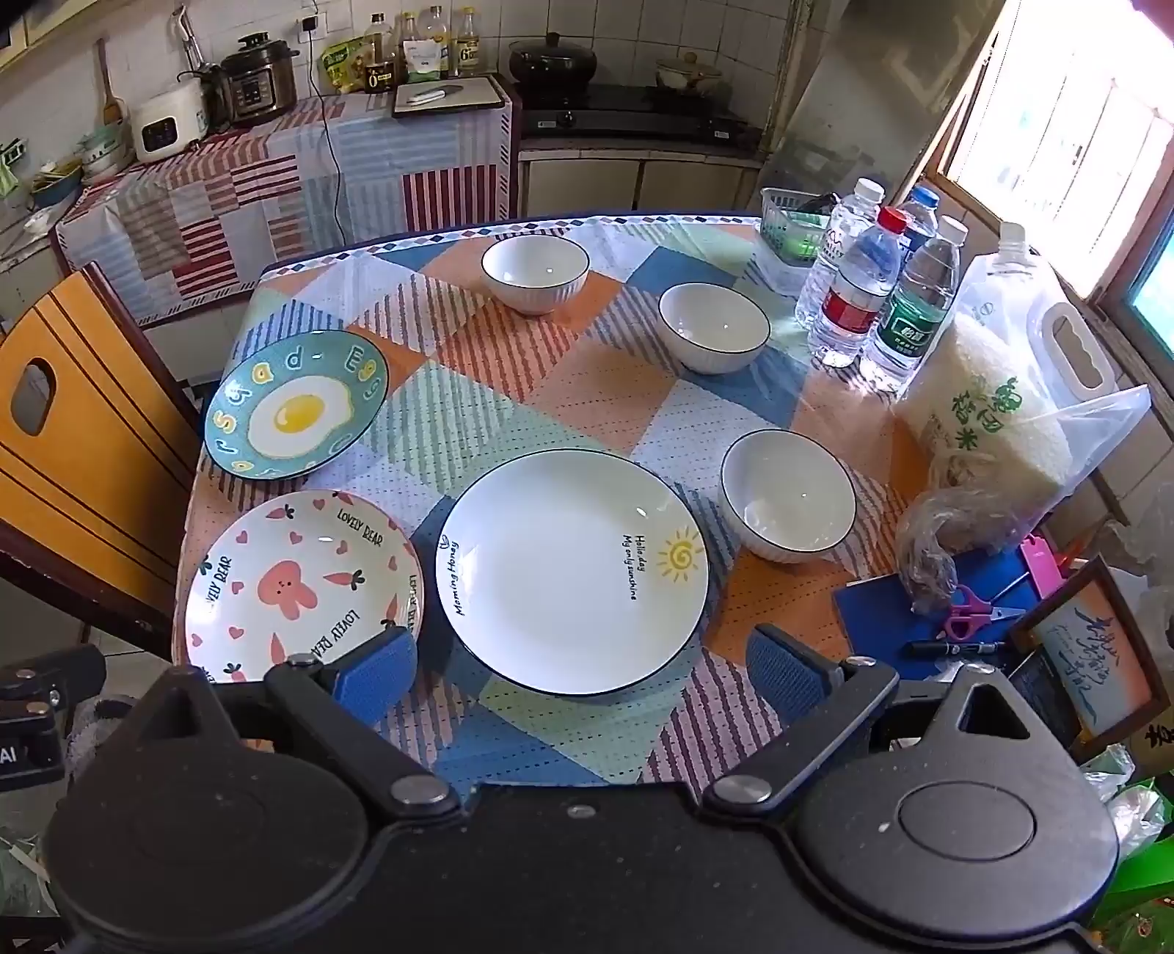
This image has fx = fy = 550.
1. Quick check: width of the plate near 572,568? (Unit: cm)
20.3 cm
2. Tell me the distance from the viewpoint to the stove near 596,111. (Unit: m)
1.226 m
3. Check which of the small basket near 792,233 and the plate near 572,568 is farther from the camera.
The small basket
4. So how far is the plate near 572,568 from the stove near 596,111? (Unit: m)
1.402 m
